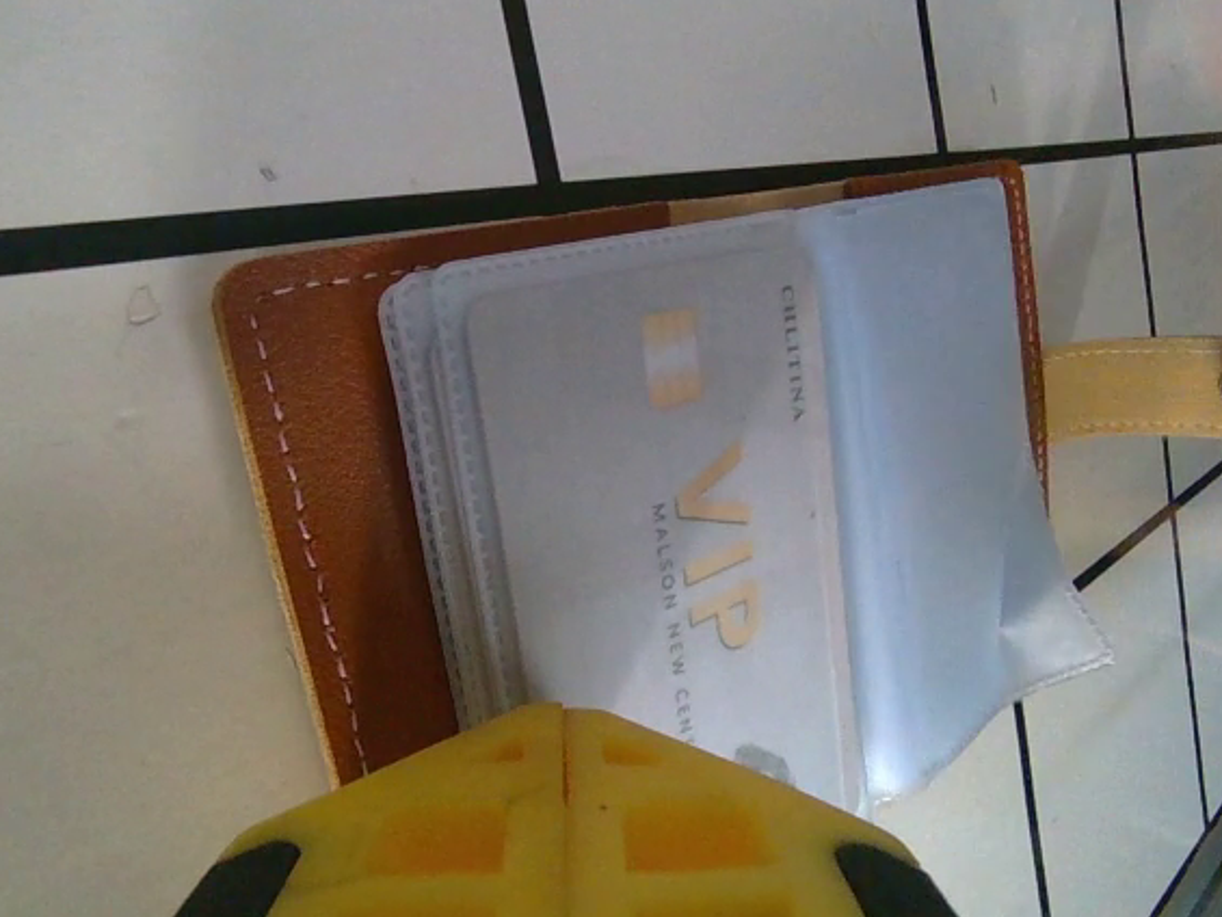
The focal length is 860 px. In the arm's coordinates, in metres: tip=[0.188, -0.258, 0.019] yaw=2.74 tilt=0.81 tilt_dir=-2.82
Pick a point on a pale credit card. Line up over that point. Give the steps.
Pale credit card: pixel (673, 546)
Going straight down, the gripper lands at: (492, 728)
Error right in the picture: about 0.017 m
Error up in the picture: about 0.022 m
Picture right, in the arm's axes = (cos(yaw), sin(yaw)) = (cos(2.74), sin(2.74)) = (-0.920, 0.391)
Picture up, in the arm's axes = (-sin(yaw), cos(yaw)) = (-0.391, -0.920)
Move = error right * picture right + error up * picture up = 0.017 * (-0.920, 0.391) + 0.022 * (-0.391, -0.920) = (-0.024, -0.014) m
Goal = tip + move = (0.188, -0.258) + (-0.024, -0.014) = (0.164, -0.272) m
Distance to move = sqrt((-0.024)^2 + (-0.014)^2) = 0.028 m
Lined up to begin with (within 0.02 m)? 0.028 >= 0.02, so no
